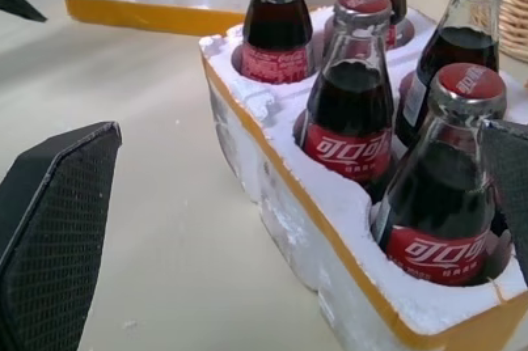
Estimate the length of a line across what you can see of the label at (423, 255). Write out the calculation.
Physical size ≈ 4.3 cm
Edge pixels: (386, 253), (484, 259)
Size in pixels = sqrt((484 - 386)^2 + (259 - 253)^2) = 98 px
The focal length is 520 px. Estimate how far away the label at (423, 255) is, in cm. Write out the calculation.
Distance from the camera = focal length * physical size / size in pixels = 520 * 4.3 / 98 = 22.8 cm
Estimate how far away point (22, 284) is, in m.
0.061
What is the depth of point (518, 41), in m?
0.485
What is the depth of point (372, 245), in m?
0.236
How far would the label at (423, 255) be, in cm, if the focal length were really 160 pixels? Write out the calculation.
Distance from the camera = focal length * physical size / size in pixels = 160 * 4.3 / 98 = 7.0 cm
